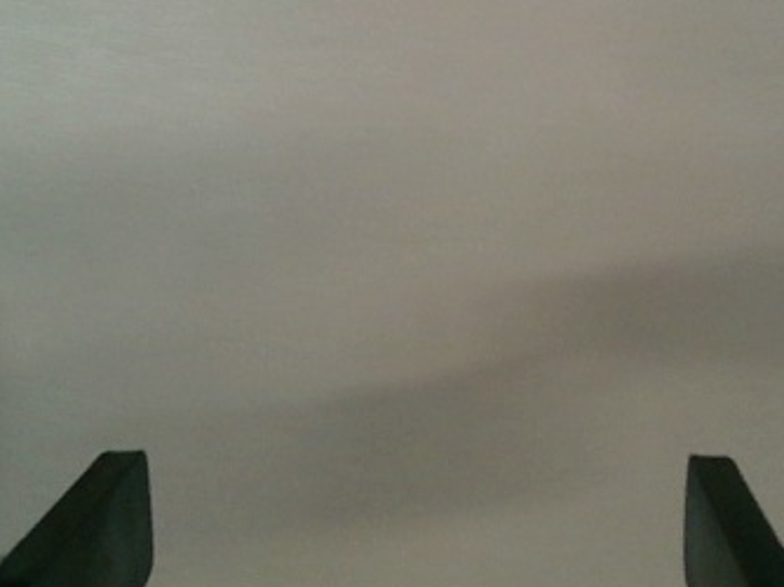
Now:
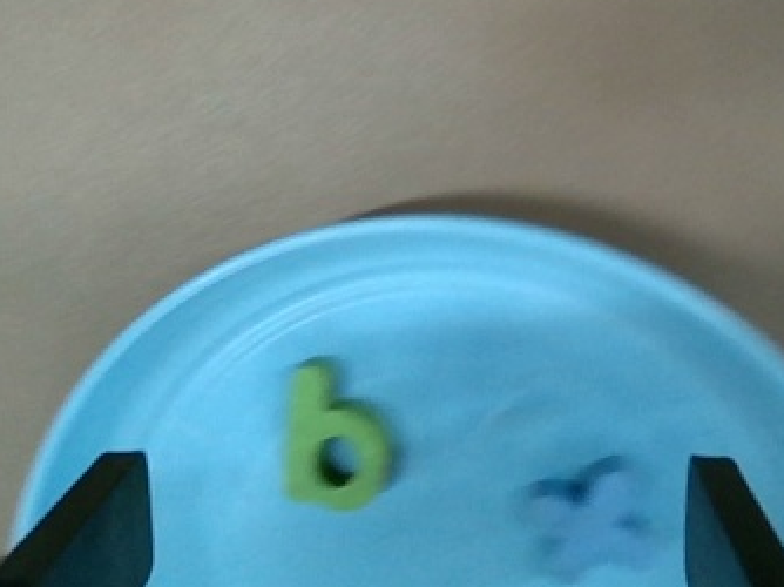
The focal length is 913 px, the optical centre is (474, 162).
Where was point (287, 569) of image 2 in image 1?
out of view
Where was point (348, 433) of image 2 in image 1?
out of view
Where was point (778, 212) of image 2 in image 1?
out of view
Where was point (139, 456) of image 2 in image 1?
on the gripper
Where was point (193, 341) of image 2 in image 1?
out of view
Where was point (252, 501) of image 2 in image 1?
out of view
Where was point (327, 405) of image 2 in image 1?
out of view
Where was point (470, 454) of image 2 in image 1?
out of view
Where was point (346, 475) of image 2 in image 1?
out of view
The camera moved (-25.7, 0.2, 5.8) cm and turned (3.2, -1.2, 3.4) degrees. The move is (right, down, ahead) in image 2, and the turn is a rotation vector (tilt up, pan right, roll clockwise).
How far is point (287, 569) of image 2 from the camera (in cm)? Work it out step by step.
In image 1: out of view, so can't triangulate
Depth by eye ≈ 22.0 cm
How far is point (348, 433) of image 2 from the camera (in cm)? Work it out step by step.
In image 1: out of view, so can't triangulate
Depth by eye ≈ 20.6 cm
